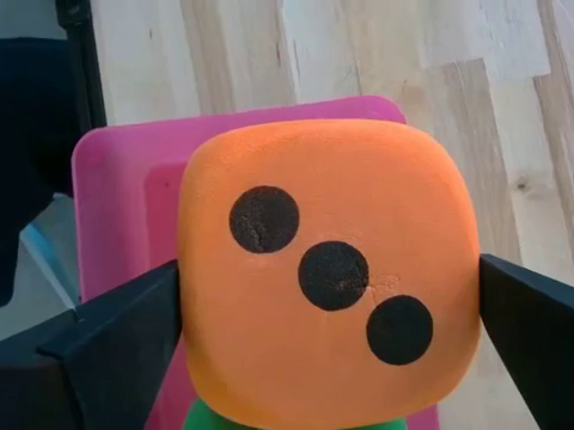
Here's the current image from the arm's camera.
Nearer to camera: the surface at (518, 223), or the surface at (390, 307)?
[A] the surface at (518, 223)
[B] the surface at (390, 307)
B
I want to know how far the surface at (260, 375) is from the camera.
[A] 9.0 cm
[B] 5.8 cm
A
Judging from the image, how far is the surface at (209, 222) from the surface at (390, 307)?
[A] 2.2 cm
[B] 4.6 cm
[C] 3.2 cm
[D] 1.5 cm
B
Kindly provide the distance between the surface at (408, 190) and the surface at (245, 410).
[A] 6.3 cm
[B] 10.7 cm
A
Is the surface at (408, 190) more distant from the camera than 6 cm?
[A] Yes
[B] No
A
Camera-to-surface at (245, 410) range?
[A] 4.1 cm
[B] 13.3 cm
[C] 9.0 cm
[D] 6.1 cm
C
